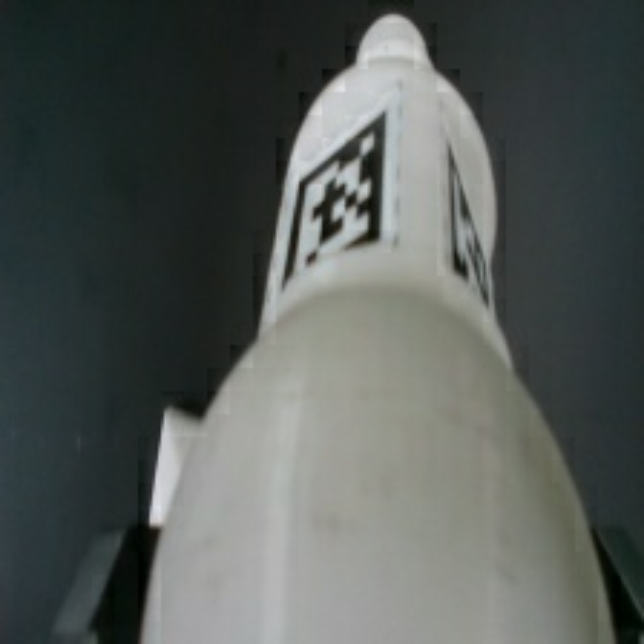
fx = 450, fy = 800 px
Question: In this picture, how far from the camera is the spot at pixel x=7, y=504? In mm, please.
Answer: I'd estimate 194mm.

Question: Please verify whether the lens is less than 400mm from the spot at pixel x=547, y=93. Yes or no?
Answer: Yes

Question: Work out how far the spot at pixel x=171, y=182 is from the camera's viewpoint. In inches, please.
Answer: About 8.1in.

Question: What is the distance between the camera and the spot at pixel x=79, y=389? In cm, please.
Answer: I'd say 19.8cm.

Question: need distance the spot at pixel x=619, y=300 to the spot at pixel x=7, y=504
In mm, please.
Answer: Best guess: 290mm.

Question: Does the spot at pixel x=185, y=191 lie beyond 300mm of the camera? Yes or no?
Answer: No

